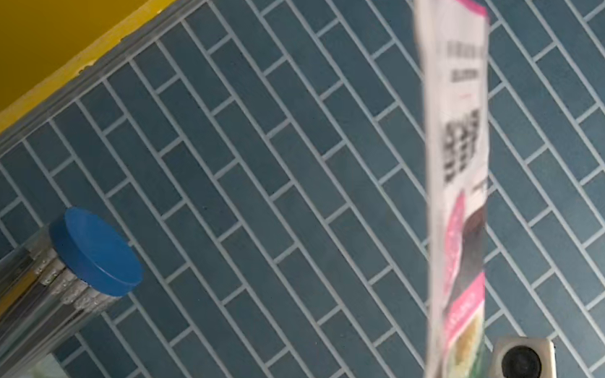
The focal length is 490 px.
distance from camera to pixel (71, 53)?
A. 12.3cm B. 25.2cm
B
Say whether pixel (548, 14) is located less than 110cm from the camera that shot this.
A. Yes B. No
A
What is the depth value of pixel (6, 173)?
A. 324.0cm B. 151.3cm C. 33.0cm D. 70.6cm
D
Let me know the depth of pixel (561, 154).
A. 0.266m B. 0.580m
B
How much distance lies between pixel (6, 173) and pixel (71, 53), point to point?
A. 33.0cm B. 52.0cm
B
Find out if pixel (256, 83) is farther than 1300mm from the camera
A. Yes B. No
B
